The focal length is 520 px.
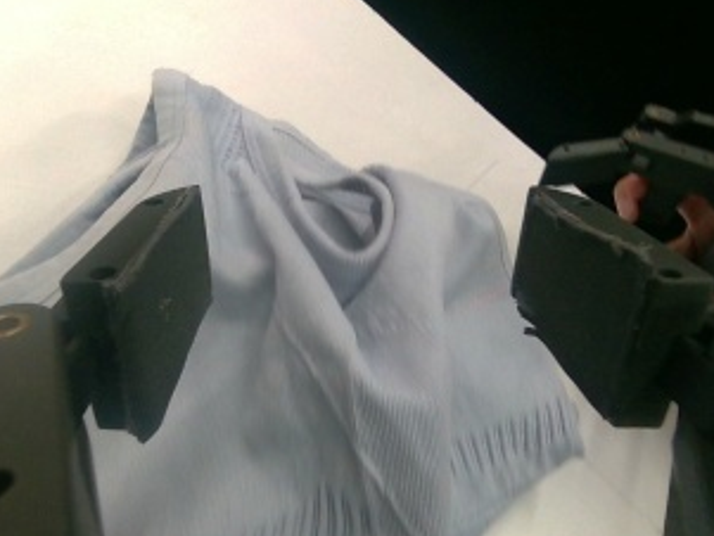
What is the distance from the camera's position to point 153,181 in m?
0.177

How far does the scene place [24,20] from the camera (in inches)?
10.24

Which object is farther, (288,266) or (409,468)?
(288,266)

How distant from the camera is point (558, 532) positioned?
0.814ft

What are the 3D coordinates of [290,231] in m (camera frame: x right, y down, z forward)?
(-0.023, -0.013, 0.175)

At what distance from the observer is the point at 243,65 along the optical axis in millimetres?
332

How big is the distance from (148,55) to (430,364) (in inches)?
9.95

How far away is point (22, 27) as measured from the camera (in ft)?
0.843

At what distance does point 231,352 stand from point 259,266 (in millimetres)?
30

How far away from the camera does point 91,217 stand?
0.169 meters

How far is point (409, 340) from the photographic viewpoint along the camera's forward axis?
0.154 metres

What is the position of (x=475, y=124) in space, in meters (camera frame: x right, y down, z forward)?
(0.099, -0.120, 0.439)

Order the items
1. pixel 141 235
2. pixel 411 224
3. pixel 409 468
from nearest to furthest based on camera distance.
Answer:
pixel 141 235 < pixel 409 468 < pixel 411 224

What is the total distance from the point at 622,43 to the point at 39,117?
763mm

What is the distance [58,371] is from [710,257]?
0.275 meters

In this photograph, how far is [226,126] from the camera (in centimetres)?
21.2

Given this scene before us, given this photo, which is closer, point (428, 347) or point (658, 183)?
point (428, 347)

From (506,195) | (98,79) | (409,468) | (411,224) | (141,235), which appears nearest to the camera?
(141,235)

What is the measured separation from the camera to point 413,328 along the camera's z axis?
0.156 m

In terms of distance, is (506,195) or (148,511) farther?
(506,195)

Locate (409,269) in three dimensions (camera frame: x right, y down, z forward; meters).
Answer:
(0.017, 0.000, 0.168)

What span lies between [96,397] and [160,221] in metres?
0.032

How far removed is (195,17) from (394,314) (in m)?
0.277
